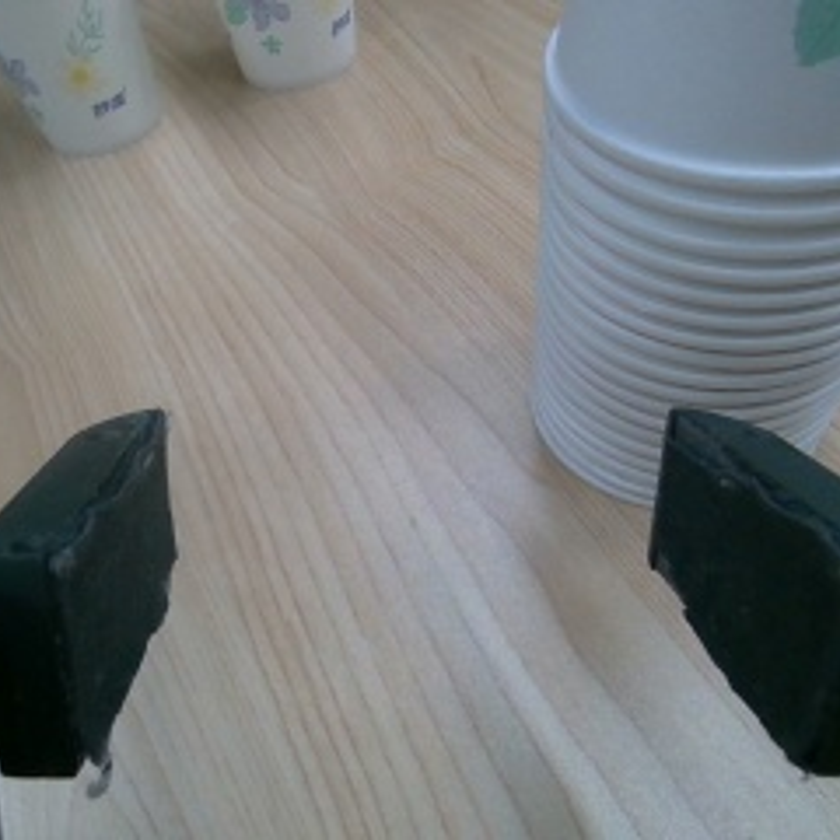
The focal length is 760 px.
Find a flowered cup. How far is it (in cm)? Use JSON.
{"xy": [295, 40], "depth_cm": 31.3}
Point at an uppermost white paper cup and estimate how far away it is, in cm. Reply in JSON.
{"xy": [747, 82], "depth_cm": 10.4}
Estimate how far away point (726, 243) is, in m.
0.121
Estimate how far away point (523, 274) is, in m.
0.241
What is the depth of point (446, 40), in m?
0.336
